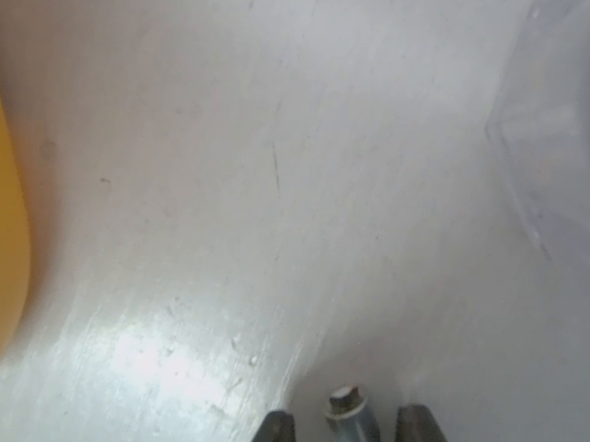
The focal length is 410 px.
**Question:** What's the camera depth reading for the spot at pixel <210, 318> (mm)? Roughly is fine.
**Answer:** 104

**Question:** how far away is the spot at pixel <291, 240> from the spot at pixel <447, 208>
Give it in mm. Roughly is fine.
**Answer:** 37

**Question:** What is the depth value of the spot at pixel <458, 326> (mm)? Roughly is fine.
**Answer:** 100

